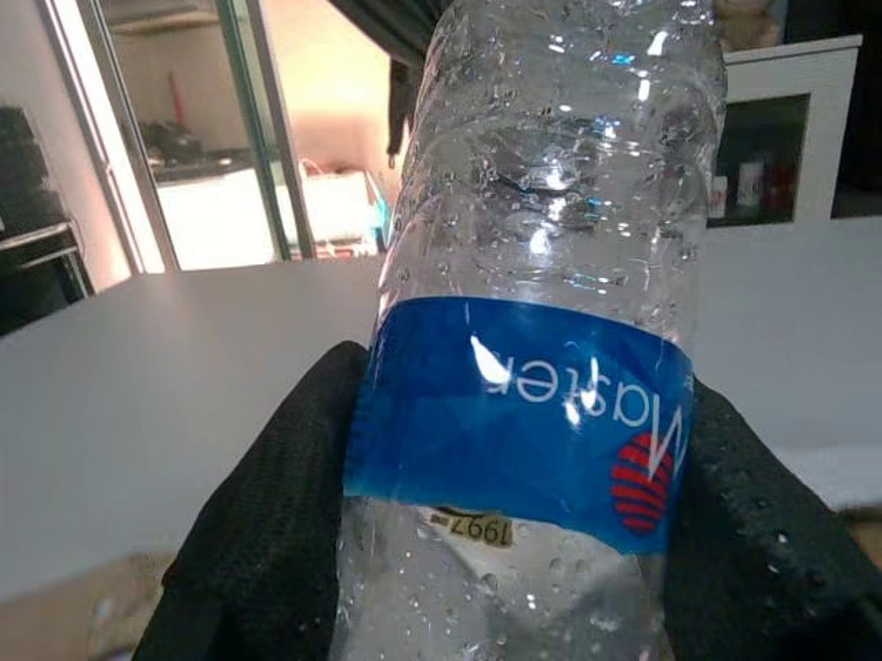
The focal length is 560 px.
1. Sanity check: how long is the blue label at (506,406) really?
4.3 cm
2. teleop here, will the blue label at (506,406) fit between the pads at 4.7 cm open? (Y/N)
Y
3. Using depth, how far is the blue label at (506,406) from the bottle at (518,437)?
0.4 cm
